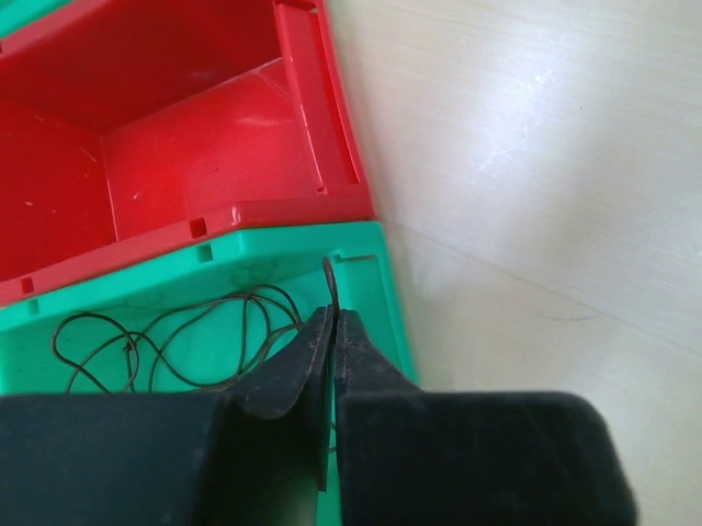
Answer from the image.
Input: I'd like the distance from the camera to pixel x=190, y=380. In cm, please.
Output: about 24.4 cm
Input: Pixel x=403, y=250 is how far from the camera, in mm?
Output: about 215 mm
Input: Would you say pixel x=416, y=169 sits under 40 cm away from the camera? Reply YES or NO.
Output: YES
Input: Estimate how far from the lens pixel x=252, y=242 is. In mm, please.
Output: about 156 mm
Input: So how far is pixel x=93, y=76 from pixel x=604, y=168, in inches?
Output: about 9.9 in
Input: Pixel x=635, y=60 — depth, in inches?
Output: about 7.4 in
